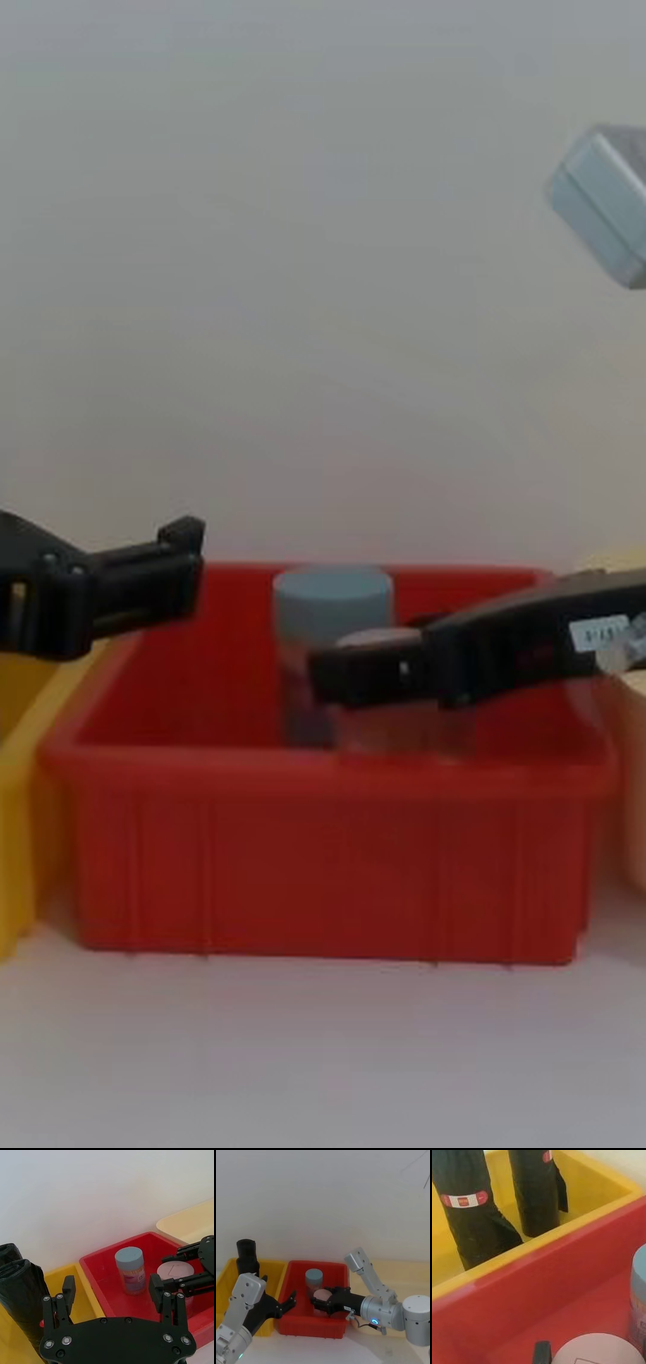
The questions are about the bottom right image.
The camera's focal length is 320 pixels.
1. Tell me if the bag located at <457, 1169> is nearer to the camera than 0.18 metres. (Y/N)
N
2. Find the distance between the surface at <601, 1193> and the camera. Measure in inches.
12.8
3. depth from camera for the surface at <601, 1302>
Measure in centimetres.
27.2
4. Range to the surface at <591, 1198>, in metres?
0.339
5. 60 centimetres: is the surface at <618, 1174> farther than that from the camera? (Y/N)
N
